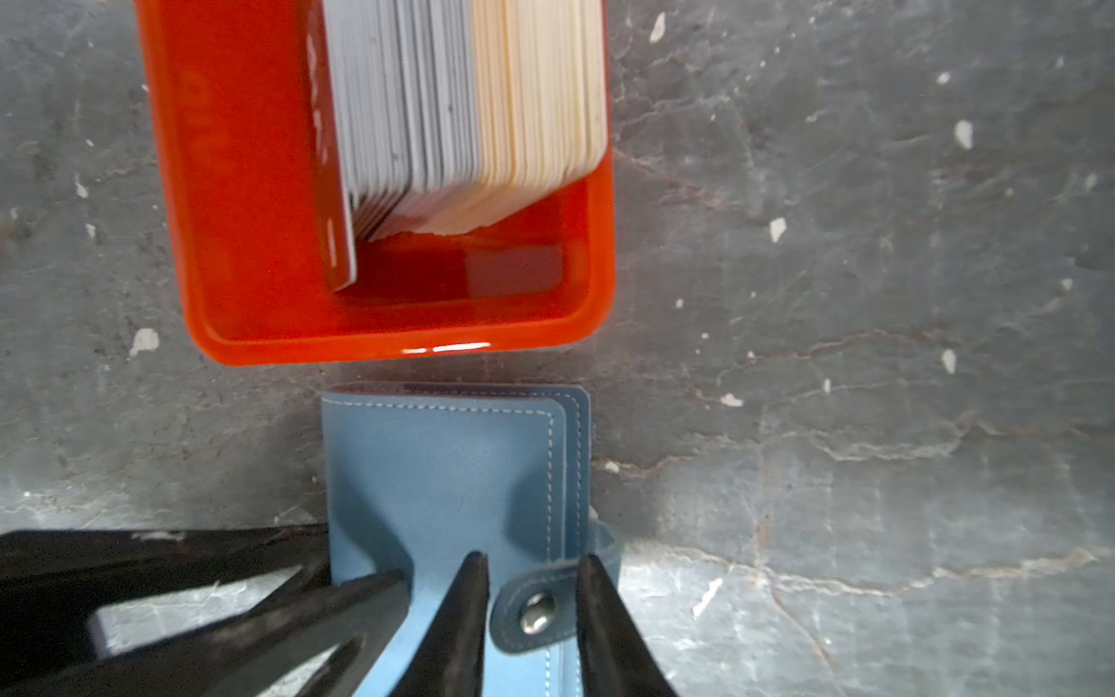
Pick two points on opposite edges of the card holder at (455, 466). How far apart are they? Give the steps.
True span ≈ 8.7 cm
Opposite edges: (330, 539), (615, 539)
Span in pixels = 615 - 330 = 285 px
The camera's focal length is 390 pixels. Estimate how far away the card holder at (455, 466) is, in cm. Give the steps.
Distance from the camera = focal length · true span / span in pixels = 390 · 8.7 / 285 = 11.9 cm
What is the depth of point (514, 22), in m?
0.070
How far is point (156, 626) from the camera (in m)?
0.147
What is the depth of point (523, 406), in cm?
10.5
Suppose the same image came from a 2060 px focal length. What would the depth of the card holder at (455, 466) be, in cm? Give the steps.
Distance from the camera = focal length · true span / span in pixels = 2060 · 8.7 / 285 = 62.9 cm
